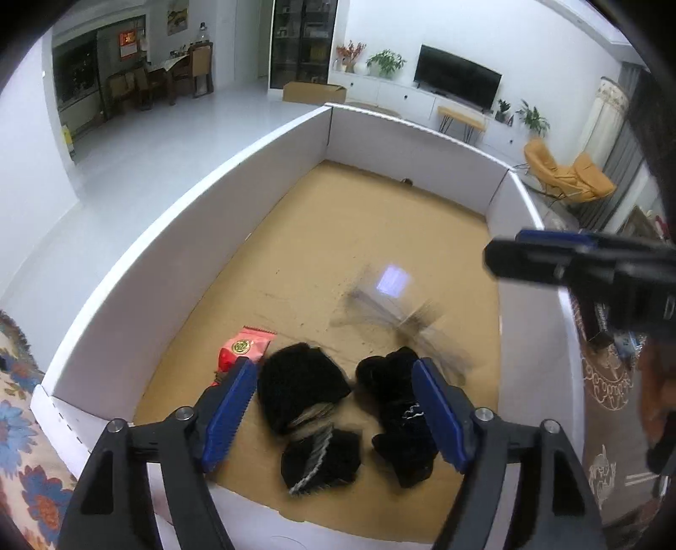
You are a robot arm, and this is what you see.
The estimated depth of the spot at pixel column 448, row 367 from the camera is 20.4 centimeters.
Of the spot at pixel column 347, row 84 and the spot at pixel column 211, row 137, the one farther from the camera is the spot at pixel column 347, row 84.
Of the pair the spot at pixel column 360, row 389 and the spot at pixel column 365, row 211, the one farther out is the spot at pixel column 365, row 211.
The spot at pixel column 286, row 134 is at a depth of 25.2 centimeters.
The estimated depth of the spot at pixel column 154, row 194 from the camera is 135.3 centimeters.
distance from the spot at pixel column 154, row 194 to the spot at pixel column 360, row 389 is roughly 183.1 centimeters
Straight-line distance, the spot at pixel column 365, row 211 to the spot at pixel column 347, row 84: 300.7 centimeters.
